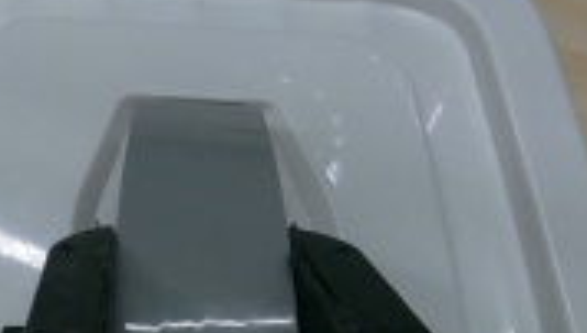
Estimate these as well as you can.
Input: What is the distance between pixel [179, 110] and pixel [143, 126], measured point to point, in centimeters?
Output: My estimate is 1.2 centimeters.
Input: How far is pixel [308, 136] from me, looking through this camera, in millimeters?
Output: The depth is 176 millimeters.
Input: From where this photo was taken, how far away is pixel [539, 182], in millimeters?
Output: Its depth is about 174 millimeters.
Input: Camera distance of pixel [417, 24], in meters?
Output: 0.194 meters, roughly.
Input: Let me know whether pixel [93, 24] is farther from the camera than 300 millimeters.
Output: nope
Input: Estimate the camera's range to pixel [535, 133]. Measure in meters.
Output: 0.180 meters or so.
